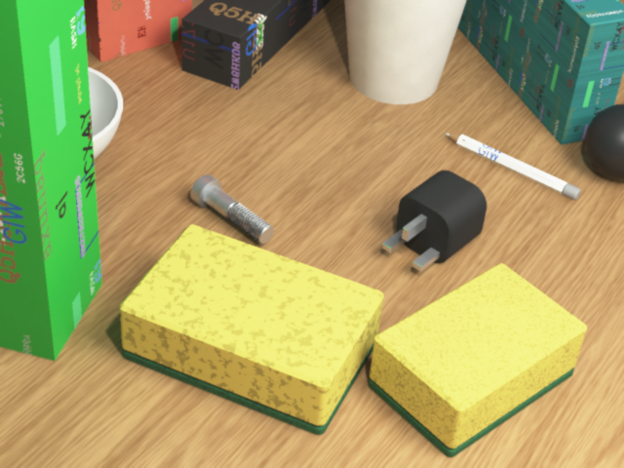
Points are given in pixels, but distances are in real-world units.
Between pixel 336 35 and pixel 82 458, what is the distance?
0.415 m

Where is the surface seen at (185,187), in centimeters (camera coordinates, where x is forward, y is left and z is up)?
(73.4, 7.7, 2.8)

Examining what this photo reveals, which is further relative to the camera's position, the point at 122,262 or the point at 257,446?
the point at 122,262

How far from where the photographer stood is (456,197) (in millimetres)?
682

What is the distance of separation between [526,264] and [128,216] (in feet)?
0.769

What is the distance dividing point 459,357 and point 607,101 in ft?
0.886

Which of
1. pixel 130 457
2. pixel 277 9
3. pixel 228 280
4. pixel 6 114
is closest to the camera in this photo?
pixel 6 114

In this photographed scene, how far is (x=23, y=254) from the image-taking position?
57.5 cm

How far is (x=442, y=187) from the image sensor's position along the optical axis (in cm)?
68.8

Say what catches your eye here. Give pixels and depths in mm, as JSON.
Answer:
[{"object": "bolt", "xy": [229, 208], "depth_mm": 701}, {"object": "sponge", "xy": [475, 358], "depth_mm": 589}]

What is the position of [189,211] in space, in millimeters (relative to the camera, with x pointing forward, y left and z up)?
(718, 73, 14)

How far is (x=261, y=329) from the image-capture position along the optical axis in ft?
1.949

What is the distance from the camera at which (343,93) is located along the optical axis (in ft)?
2.699

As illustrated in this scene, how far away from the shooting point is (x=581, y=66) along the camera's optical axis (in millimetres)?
753

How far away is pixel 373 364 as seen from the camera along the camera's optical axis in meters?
0.607

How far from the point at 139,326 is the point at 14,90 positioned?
0.145 meters

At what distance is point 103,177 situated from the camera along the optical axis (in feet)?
2.415

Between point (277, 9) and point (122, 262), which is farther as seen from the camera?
point (277, 9)
